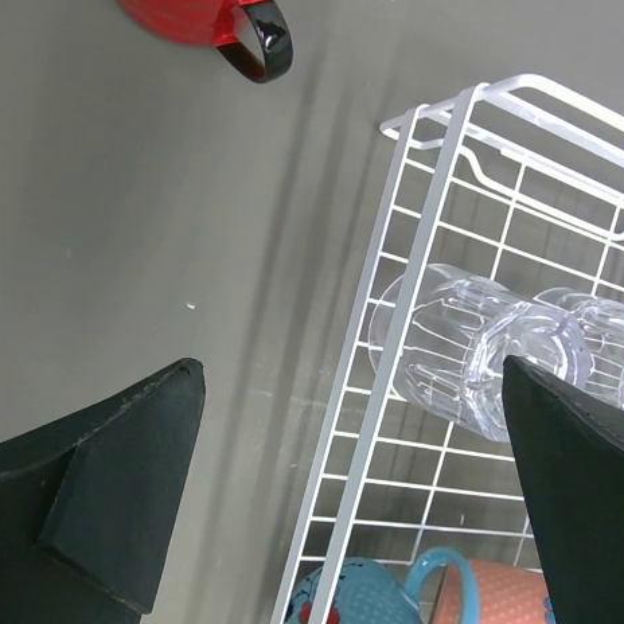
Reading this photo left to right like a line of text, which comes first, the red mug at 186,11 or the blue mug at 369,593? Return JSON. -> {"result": "the red mug"}
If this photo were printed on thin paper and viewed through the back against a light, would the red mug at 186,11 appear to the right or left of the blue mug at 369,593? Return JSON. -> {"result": "right"}
